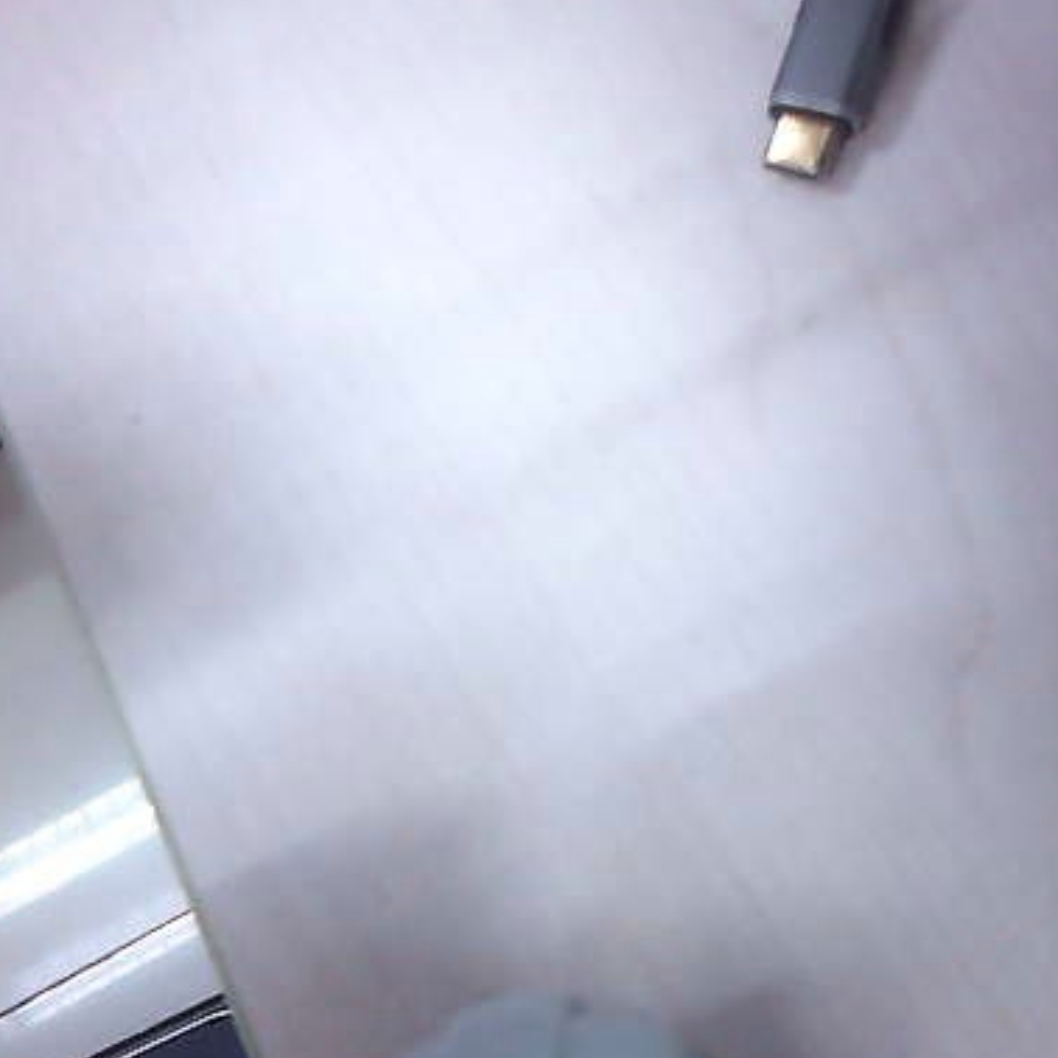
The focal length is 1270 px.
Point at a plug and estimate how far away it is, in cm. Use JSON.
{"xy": [818, 90], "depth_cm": 15.8}
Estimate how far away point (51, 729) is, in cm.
93.2
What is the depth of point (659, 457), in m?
0.153
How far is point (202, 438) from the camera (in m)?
0.161
